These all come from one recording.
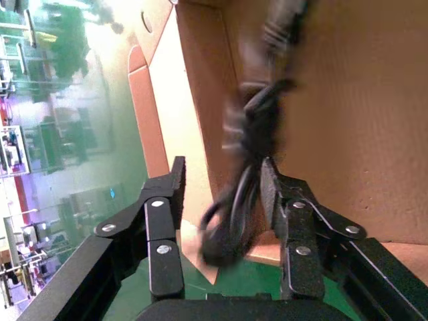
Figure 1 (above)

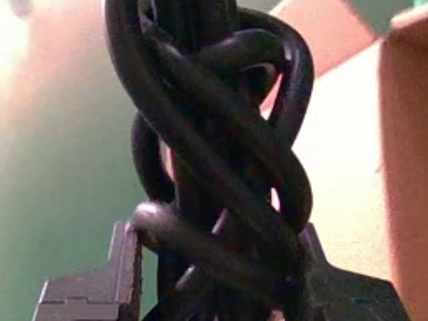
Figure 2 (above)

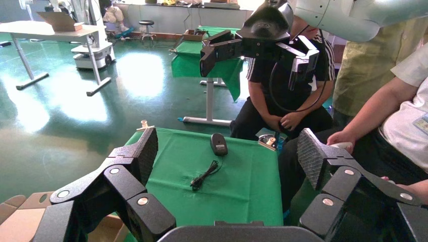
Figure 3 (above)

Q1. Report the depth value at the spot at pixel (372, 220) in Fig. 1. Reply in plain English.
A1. The distance from the camera to the spot at pixel (372, 220) in Fig. 1 comes out to 21.3 cm.

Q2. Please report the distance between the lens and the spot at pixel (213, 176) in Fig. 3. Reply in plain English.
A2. The camera sees the spot at pixel (213, 176) in Fig. 3 at a depth of 74.2 cm.

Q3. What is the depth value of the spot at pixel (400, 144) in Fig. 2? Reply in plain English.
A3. As far as I can tell, the spot at pixel (400, 144) in Fig. 2 is 33.2 cm from the camera.

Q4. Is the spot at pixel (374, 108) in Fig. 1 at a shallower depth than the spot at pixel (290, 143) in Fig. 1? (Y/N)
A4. Y

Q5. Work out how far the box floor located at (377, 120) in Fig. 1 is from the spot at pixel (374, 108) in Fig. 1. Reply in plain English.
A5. The vector from the box floor located at (377, 120) in Fig. 1 to the spot at pixel (374, 108) in Fig. 1 has a length of 0.8 cm.

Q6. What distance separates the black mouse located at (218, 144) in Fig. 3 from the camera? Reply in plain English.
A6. Relative to the camera, the black mouse located at (218, 144) in Fig. 3 sits at a depth of 84.6 cm.

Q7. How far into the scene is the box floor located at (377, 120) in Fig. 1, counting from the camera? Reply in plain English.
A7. Seen from the camera, the box floor located at (377, 120) in Fig. 1 lies at a depth of 19.7 cm.

